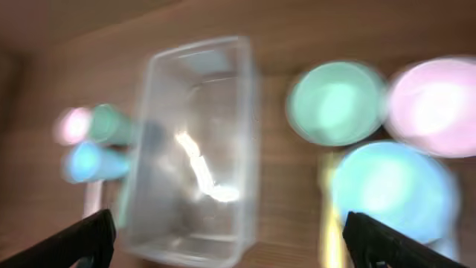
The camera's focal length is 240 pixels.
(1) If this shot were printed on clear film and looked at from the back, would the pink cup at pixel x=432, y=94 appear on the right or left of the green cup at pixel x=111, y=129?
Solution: left
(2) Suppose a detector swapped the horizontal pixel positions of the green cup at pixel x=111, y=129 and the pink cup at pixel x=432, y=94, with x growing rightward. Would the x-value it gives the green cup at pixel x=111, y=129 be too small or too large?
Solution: too large
